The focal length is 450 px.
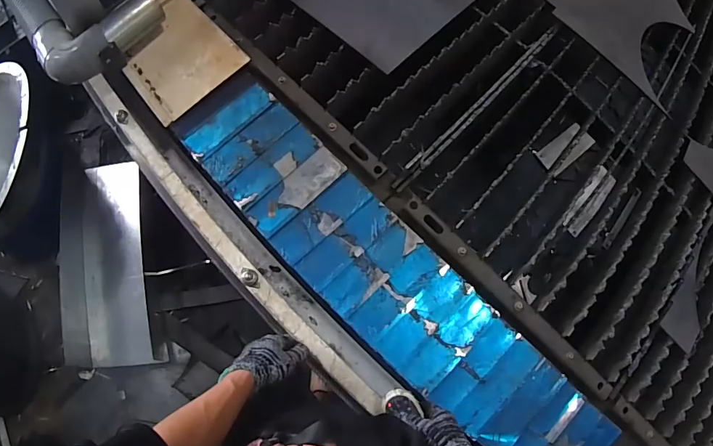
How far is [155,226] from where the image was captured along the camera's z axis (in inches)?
54.25

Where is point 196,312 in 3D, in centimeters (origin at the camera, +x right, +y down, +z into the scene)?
(-56.5, 33.0, 149.9)

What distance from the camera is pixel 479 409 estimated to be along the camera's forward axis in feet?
2.479

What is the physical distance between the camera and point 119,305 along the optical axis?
149.0 centimetres

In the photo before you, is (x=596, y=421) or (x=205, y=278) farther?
(x=205, y=278)

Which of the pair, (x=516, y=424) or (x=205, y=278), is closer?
(x=516, y=424)

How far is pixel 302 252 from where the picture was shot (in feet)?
2.670

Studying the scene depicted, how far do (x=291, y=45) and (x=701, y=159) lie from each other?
108.5 centimetres

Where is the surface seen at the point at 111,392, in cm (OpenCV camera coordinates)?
(-89.1, 65.4, 138.4)

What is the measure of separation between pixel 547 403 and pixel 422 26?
2.760ft

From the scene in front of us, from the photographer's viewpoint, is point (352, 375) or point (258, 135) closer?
point (352, 375)

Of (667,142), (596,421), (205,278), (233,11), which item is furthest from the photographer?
(205,278)

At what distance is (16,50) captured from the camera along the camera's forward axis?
1302mm

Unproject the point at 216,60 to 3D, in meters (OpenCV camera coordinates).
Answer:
(-0.296, -0.338, 0.863)

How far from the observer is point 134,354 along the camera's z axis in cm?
134.6

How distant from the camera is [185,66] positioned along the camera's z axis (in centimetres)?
85.1

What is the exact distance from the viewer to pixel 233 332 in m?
1.503

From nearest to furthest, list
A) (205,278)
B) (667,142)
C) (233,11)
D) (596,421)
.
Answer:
(596,421) < (233,11) < (667,142) < (205,278)

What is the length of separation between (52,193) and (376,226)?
4.282 ft

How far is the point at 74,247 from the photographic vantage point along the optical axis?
1389 mm

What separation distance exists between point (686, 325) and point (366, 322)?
738 mm

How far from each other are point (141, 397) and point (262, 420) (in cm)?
110.6

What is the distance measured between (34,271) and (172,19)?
4.307 ft
